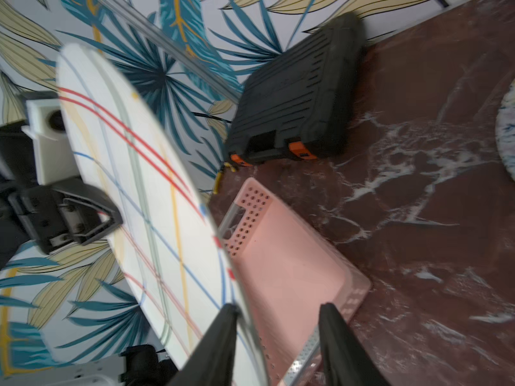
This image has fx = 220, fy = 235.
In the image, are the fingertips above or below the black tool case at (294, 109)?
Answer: below
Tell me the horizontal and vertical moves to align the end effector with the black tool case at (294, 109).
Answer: right 3.1 cm / up 2.8 cm
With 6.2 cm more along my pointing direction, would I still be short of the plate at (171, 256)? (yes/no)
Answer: no
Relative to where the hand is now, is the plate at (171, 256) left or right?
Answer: left
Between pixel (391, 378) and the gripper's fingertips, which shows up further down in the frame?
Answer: pixel (391, 378)
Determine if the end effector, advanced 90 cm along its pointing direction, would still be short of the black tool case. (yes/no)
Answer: no
